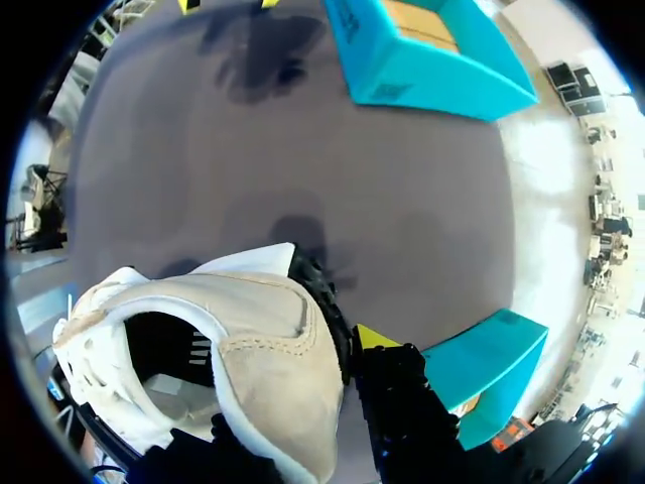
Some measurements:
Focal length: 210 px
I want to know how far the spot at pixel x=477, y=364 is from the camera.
Around 241 mm.
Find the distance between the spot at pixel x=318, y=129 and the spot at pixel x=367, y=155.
Roughly 73 mm in a straight line.
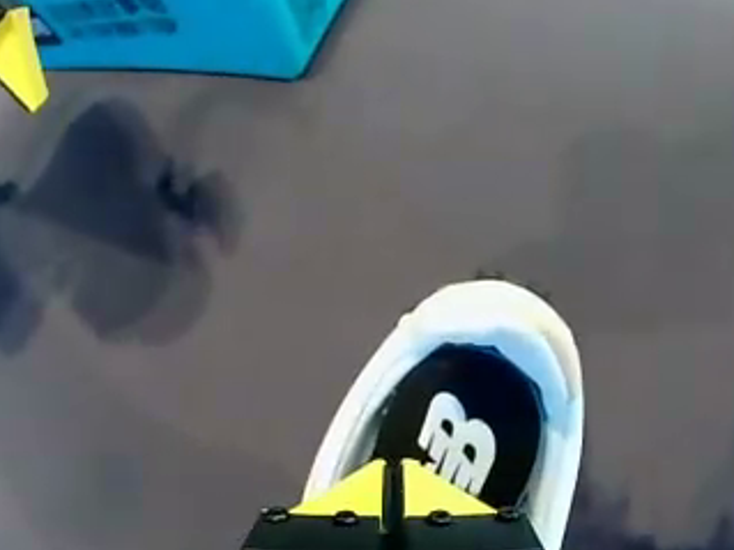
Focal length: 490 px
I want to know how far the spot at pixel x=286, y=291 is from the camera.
Around 268 mm.
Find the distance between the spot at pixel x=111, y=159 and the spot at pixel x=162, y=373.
Roughly 174 mm in a straight line.
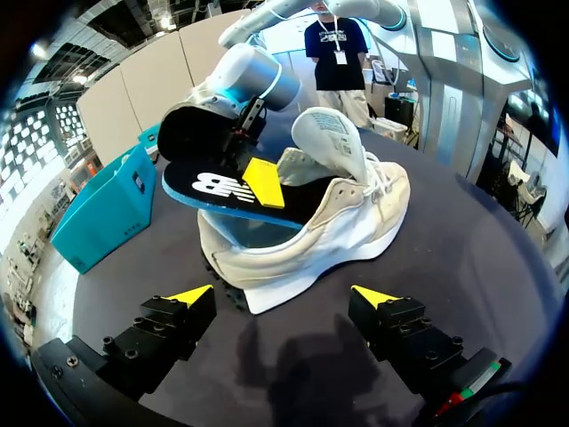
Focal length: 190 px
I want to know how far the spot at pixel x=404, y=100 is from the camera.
Around 1671 mm.
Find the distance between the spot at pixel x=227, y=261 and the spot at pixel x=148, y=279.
Roughly 207 mm in a straight line.
